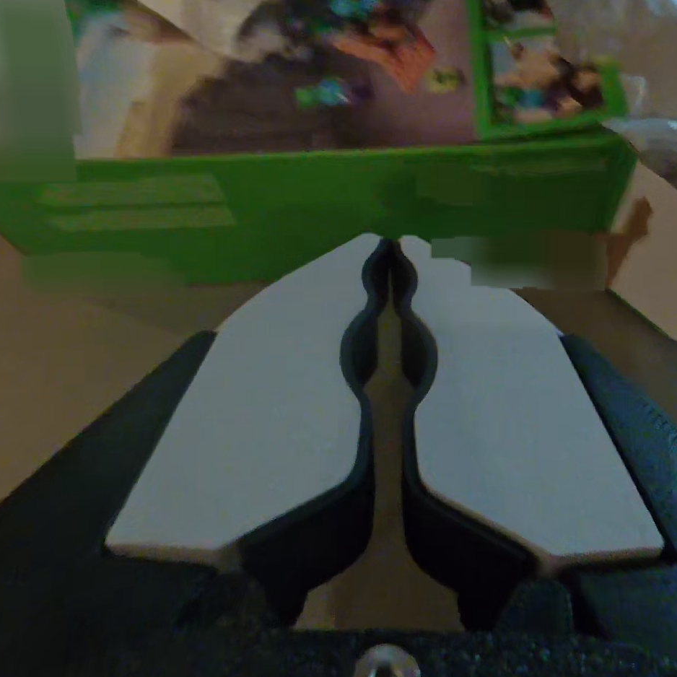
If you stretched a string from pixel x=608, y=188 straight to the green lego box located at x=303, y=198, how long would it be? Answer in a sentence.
The distance is about 0.118 m.
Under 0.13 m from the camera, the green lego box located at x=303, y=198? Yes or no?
no
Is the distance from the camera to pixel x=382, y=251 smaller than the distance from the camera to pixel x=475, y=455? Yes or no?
no
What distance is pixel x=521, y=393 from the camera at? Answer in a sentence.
The camera is 0.083 m from pixel x=521, y=393.
